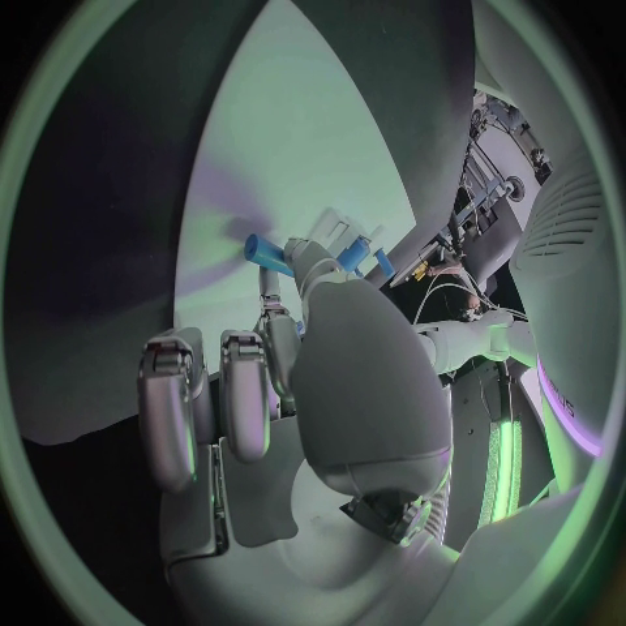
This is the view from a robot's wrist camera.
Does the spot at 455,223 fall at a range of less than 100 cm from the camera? yes
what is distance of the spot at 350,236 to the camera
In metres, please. 0.161
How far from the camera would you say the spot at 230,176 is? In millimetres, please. 74
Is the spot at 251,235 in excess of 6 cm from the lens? yes
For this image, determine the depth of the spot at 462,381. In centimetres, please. 210.9
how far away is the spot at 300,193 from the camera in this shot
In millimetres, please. 111
